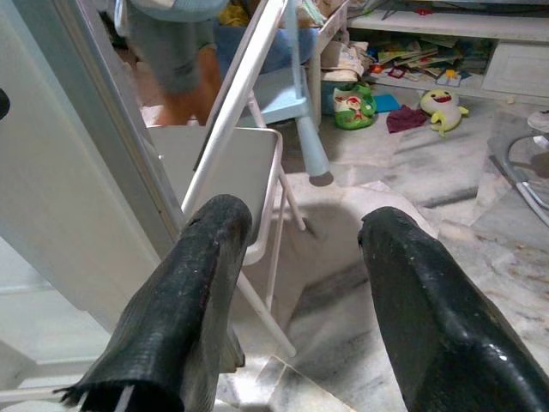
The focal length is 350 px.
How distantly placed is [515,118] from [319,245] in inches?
37.79

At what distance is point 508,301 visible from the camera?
83.6 centimetres

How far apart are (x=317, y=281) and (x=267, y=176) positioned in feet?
1.212

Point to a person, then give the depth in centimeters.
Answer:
(172,44), 86.5 centimeters

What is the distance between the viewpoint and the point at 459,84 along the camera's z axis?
150.0 cm

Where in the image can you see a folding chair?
(232, 164)

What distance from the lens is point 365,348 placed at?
2.631 ft

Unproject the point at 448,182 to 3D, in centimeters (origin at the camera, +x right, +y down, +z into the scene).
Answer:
(56.4, -6.6, 113.0)

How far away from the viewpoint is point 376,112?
56.16 inches

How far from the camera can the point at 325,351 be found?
80.6 cm

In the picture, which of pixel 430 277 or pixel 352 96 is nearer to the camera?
pixel 430 277

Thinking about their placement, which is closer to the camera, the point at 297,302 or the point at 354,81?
the point at 297,302

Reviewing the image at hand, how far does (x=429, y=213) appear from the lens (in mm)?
1049

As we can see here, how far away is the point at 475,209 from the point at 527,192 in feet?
0.560

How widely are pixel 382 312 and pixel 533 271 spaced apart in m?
1.023

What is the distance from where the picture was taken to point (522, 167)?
1145mm

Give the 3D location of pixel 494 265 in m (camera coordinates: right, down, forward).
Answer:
(0.572, 0.164, 0.904)

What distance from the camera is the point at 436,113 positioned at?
4.341 ft

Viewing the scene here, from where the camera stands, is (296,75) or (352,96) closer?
(296,75)
